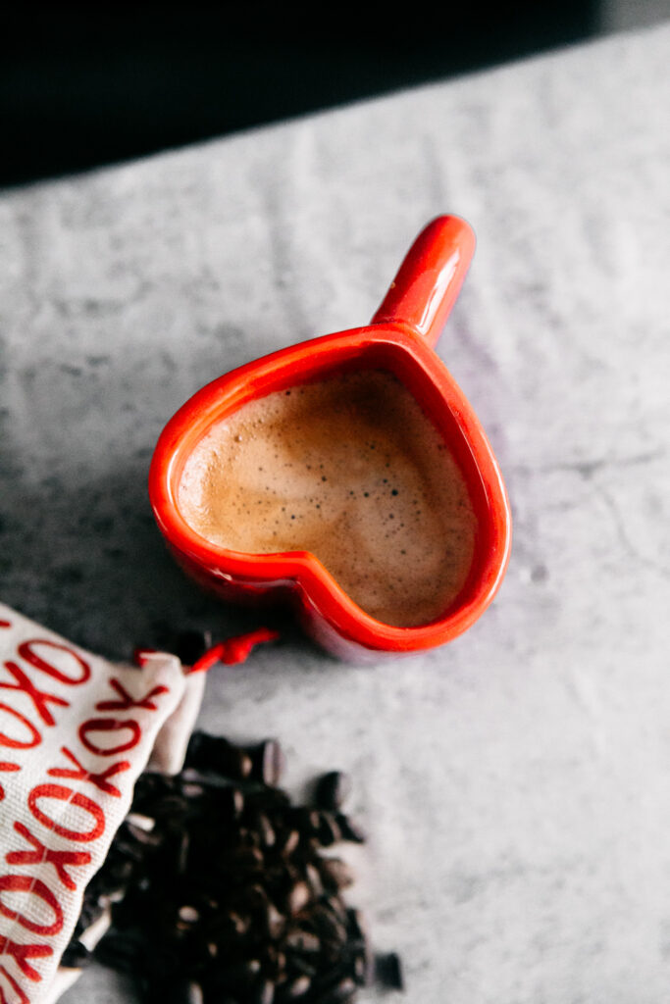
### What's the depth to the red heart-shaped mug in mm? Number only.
306

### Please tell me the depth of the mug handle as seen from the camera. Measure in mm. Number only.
289

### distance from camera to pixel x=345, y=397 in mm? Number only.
304

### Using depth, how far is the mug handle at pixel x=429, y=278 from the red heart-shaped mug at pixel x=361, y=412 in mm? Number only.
44

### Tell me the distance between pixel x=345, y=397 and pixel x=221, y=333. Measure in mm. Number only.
73

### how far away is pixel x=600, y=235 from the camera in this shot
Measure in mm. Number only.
370

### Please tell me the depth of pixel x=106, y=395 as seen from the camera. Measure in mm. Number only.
351

